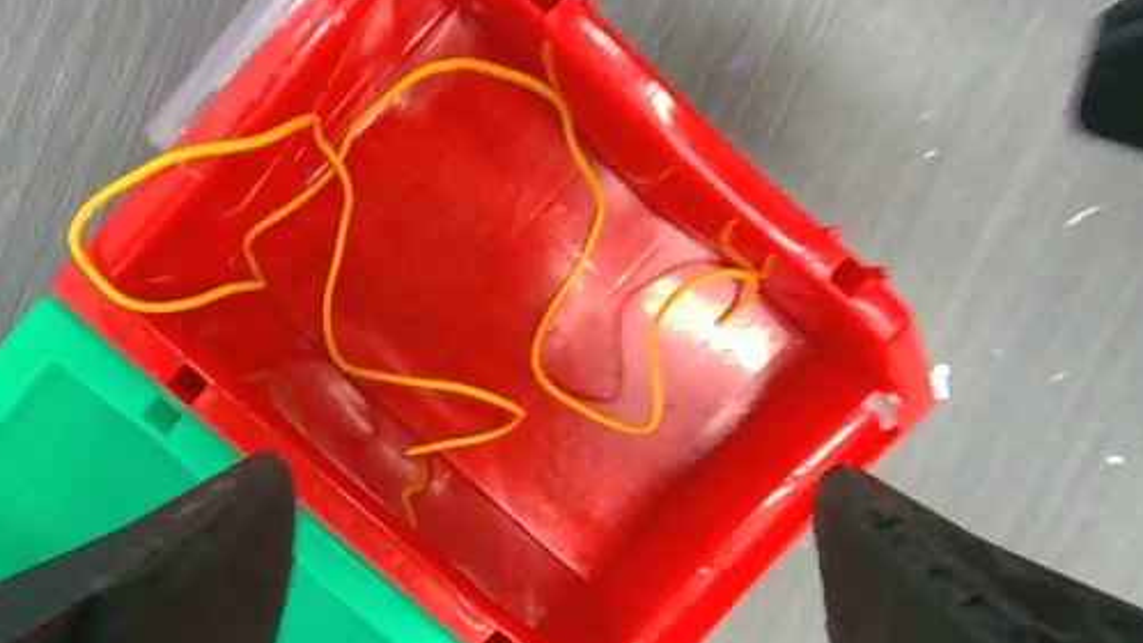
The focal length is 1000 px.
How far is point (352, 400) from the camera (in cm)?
28.5
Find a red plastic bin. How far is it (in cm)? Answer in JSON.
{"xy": [584, 543], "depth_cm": 29.8}
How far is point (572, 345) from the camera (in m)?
0.29
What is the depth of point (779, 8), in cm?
28.1
